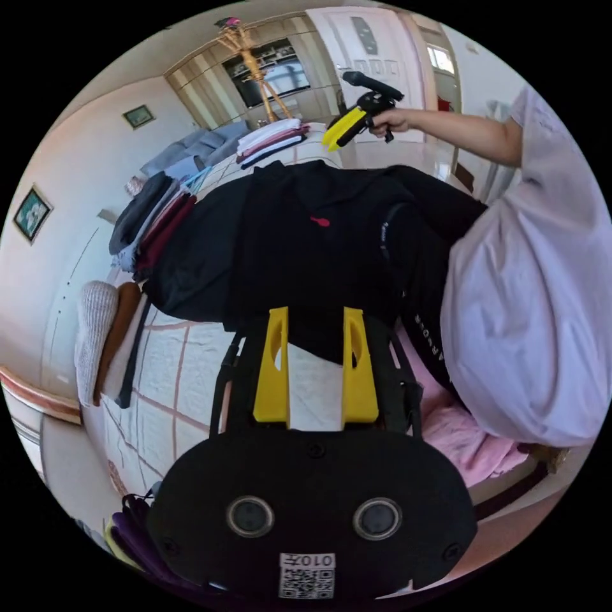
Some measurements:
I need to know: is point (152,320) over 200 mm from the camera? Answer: yes
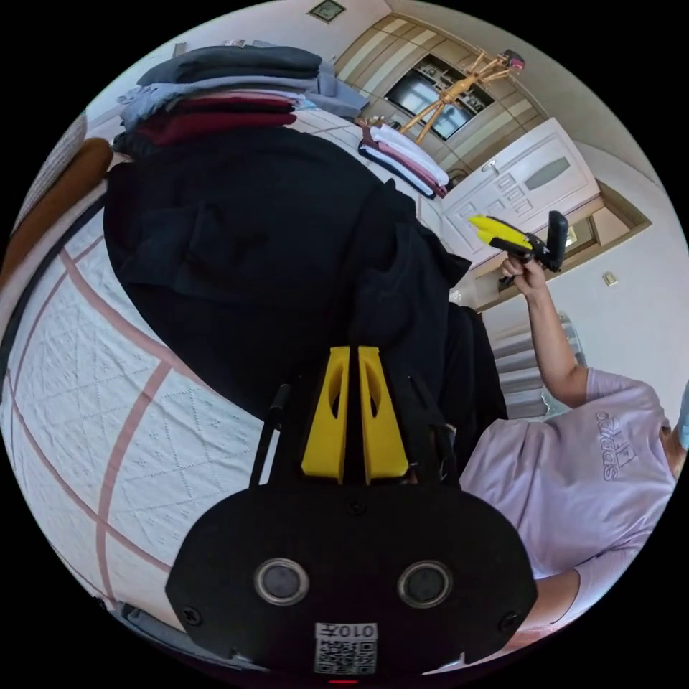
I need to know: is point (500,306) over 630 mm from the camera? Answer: yes
